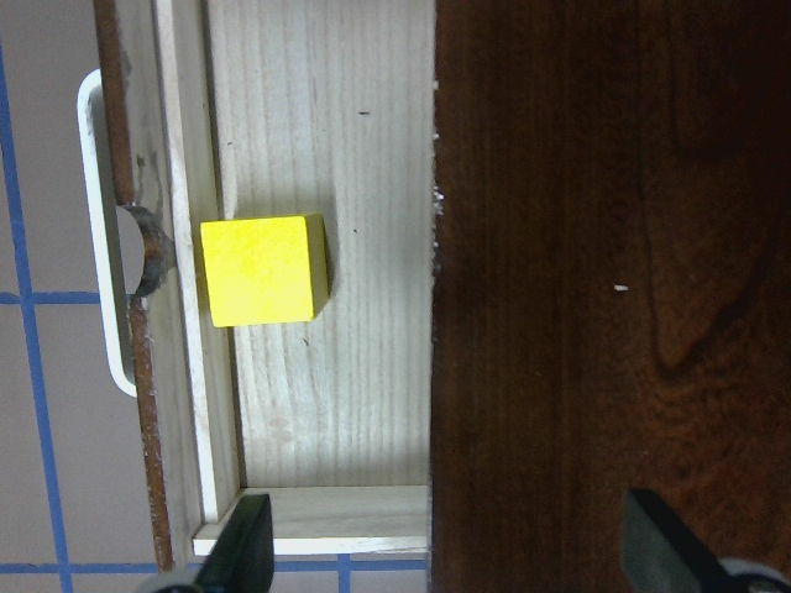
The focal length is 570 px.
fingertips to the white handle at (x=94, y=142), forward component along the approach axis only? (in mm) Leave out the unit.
127
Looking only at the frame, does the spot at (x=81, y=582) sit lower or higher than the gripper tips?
lower
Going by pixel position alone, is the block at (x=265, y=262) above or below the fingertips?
above
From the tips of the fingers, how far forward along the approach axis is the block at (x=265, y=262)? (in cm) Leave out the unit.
11.4
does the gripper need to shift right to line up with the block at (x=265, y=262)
no
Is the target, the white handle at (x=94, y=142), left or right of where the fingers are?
left
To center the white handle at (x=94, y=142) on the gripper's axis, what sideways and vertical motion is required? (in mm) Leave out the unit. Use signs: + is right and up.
-159, 119
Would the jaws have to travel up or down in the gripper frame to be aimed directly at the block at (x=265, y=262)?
up
